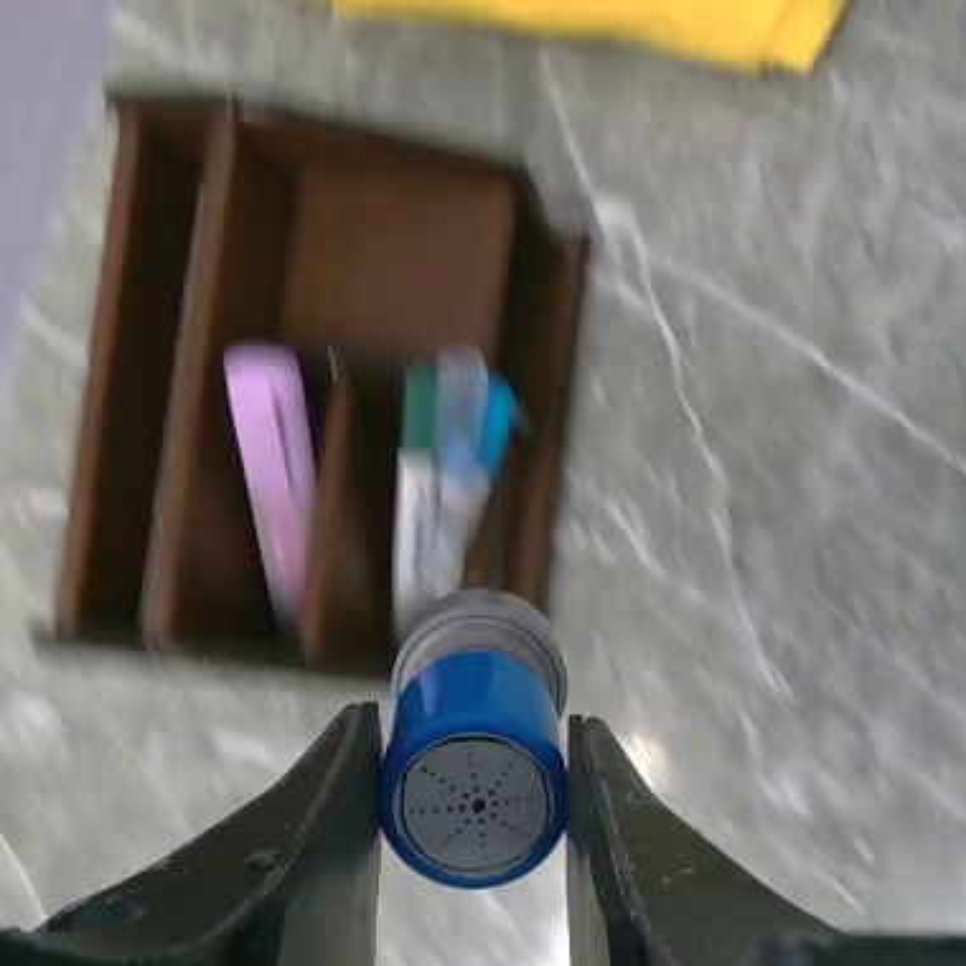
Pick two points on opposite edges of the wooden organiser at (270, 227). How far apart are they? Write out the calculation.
True size ≈ 17.7 cm
Edge pixels: (293, 664), (354, 129)
Size in the image = sqrt((354 - 293)^2 + (664 - 129)^2) = 538 px
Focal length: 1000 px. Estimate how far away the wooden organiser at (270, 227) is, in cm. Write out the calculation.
Depth = focal length * true size / size in the image = 1000 * 17.7 / 538 = 32.9 cm
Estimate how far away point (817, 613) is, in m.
0.399
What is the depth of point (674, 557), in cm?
41.2
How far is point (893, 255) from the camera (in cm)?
39.7
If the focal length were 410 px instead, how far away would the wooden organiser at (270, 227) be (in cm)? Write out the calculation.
Depth = focal length * true size / size in the image = 410 * 17.7 / 538 = 13.5 cm
